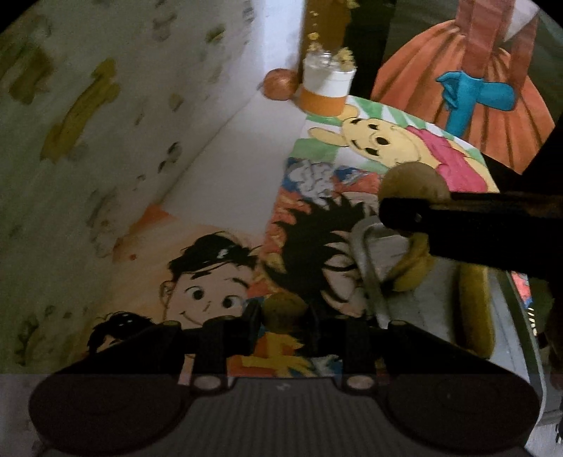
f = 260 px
Q1. Taking the patterned sheet at column 88, row 105 as the reference, how far behind it is the reddish-orange round fruit at column 280, row 84 in depth? Reply in plain English.
A1. Just about 29.1 cm.

Q2. From where this photo was taken, how far away is the blue glove at column 472, row 95? Reply in plain English.
A2. Estimated at 49.0 cm.

Q3. Need the farther of the metal tray at column 384, row 253 and the point at column 155, row 306 from the camera. Reply in plain English.
A3. The metal tray at column 384, row 253, by depth.

Q4. Distance of the patterned sheet at column 88, row 105 relative to the metal tray at column 384, row 253? Reply in plain English.
A4. Straight line: 28.5 cm.

